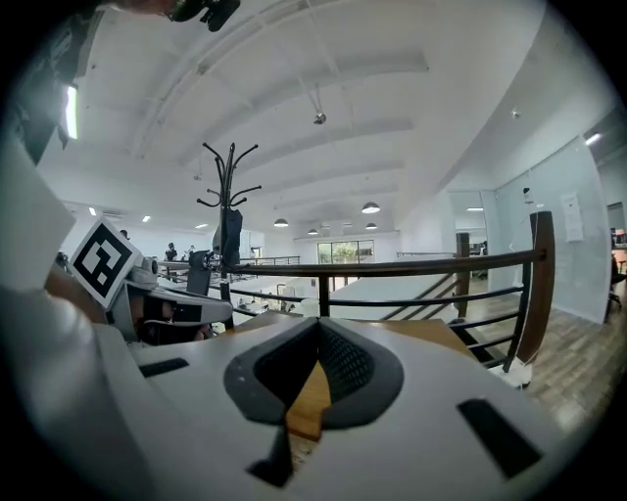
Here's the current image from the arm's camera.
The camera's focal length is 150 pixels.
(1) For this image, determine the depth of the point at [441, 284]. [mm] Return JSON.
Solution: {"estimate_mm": 1750}
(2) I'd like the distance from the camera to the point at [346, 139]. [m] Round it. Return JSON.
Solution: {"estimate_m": 2.95}
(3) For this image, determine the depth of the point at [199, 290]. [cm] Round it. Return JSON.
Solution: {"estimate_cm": 100}
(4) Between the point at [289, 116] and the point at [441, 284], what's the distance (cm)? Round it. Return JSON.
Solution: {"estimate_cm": 390}
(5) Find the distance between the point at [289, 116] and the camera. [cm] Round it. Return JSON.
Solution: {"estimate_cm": 227}
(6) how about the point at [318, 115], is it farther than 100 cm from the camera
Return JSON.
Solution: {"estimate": true}
